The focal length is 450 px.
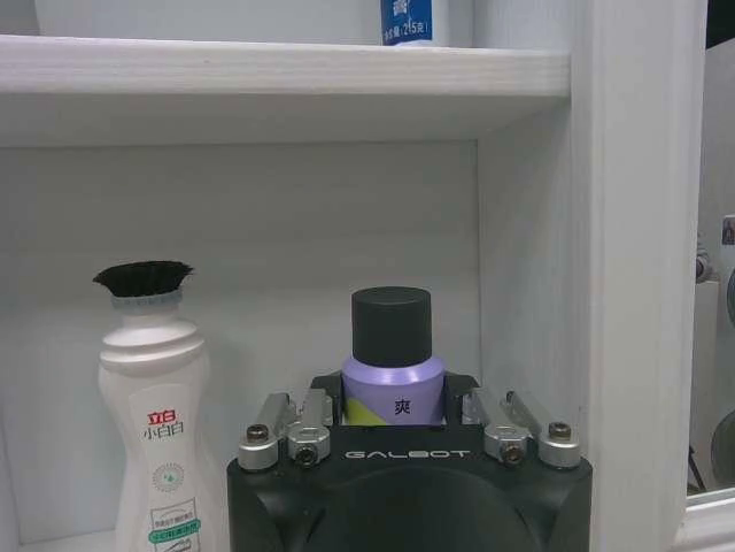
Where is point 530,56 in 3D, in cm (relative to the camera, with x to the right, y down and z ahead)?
(6.0, -8.4, 16.7)

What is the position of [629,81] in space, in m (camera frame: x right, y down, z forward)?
(0.088, -0.068, 0.150)

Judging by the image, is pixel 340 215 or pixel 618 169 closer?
pixel 618 169

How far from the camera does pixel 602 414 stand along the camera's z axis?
0.533 ft

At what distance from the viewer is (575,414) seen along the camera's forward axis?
0.176m

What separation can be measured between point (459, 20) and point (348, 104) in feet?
0.401

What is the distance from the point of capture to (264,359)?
24.7cm

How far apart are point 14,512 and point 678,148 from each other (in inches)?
13.42

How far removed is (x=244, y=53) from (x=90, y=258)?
139mm

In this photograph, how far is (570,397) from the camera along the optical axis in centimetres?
18.0

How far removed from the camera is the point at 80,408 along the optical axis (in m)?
0.230

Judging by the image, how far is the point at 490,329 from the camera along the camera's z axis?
0.259 meters

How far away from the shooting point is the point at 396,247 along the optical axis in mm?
257

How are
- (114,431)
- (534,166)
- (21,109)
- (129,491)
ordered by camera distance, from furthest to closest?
(114,431)
(534,166)
(129,491)
(21,109)

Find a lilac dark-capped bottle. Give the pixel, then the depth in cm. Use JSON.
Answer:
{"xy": [393, 368], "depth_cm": 18.0}

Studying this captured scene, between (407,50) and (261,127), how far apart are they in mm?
71

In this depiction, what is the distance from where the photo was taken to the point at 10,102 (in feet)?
0.474

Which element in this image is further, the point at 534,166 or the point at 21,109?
the point at 534,166
